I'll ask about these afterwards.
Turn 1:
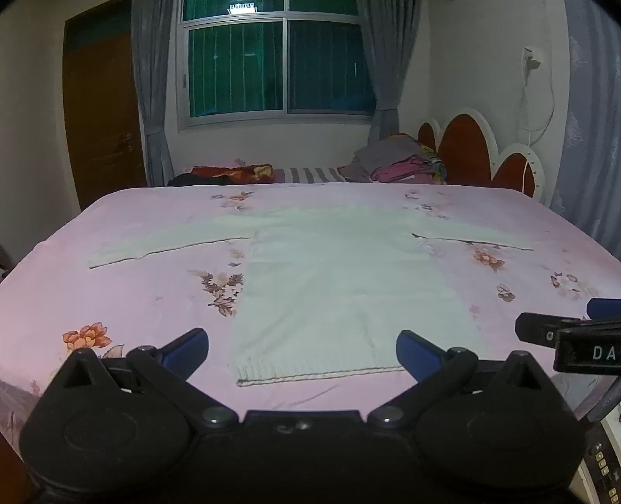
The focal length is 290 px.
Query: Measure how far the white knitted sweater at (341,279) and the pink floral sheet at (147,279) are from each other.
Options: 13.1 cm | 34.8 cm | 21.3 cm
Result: 34.8 cm
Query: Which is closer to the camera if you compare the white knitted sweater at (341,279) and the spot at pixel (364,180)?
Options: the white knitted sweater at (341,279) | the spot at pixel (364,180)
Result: the white knitted sweater at (341,279)
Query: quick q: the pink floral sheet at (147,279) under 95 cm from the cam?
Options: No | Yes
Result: Yes
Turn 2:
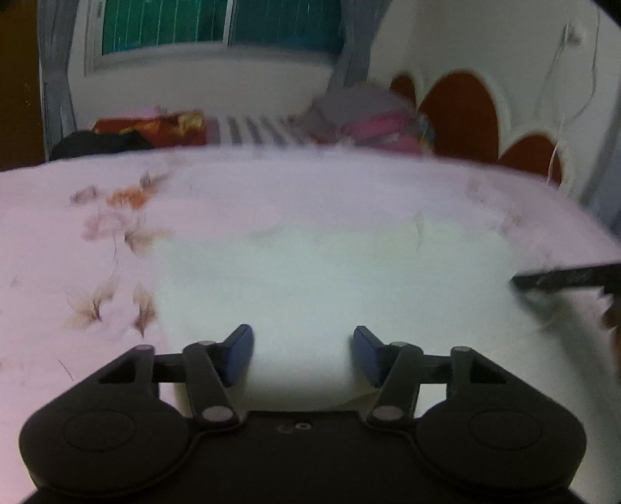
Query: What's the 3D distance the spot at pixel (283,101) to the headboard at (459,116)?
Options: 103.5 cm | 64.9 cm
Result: 103.5 cm
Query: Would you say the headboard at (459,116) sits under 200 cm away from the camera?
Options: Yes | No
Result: Yes
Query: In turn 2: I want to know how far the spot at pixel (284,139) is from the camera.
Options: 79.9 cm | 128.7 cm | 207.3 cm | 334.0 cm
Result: 128.7 cm
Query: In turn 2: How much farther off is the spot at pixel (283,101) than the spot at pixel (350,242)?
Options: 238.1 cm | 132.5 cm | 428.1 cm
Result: 132.5 cm
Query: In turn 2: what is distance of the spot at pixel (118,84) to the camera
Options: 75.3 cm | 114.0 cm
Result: 114.0 cm
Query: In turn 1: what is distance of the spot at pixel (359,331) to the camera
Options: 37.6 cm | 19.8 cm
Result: 37.6 cm
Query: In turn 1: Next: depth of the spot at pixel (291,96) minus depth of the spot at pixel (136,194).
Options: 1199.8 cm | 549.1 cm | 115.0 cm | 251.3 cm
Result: 115.0 cm
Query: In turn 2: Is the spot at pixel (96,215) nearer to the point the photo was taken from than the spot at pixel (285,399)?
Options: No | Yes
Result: No
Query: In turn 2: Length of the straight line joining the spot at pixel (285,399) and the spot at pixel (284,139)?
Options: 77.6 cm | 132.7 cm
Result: 132.7 cm
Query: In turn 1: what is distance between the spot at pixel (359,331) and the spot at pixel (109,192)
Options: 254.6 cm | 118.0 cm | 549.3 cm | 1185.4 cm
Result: 254.6 cm
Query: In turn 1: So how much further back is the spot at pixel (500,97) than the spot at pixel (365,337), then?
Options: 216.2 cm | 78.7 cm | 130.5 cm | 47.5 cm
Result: 78.7 cm
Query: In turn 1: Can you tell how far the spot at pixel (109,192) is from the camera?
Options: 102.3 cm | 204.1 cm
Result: 204.1 cm
